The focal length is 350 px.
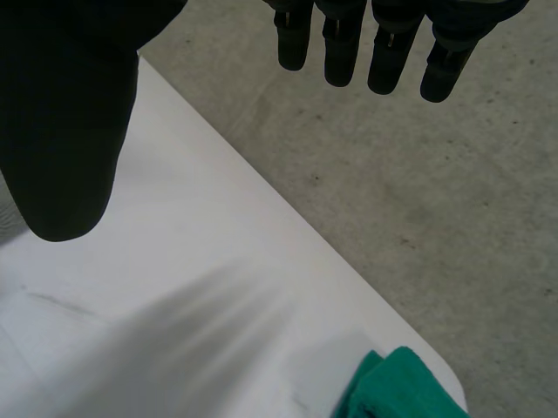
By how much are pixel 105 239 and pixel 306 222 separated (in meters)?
0.439

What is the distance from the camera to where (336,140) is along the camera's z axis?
65.6cm

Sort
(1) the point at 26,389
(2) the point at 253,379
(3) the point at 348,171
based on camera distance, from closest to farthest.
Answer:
(1) the point at 26,389 < (2) the point at 253,379 < (3) the point at 348,171

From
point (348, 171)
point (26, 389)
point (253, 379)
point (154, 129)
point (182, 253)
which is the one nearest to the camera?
point (26, 389)

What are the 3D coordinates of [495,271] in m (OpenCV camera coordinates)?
(0.372, 0.111, 0.577)

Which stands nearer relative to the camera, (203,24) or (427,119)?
(427,119)

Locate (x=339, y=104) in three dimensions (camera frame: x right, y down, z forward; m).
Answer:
(0.120, -0.191, 0.647)

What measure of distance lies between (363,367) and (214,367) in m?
0.209

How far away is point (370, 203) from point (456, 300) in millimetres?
227

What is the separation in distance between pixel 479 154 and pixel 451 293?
24.8 cm

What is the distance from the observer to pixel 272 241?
1.693ft

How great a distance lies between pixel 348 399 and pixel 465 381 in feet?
1.288

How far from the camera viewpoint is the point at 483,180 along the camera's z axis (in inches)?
22.41

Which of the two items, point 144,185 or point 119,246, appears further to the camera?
point 144,185

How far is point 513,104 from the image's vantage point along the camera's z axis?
0.541m

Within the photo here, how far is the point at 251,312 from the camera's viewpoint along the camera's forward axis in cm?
35.6

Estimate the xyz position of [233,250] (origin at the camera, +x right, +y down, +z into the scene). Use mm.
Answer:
(-53, 55, 424)

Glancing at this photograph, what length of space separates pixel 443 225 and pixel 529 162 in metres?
0.162

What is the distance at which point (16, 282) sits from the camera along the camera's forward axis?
222 mm

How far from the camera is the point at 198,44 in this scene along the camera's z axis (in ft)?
2.451

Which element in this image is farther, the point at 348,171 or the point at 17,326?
the point at 348,171

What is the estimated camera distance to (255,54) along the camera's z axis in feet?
2.295

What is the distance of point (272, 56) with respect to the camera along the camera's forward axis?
68.5cm
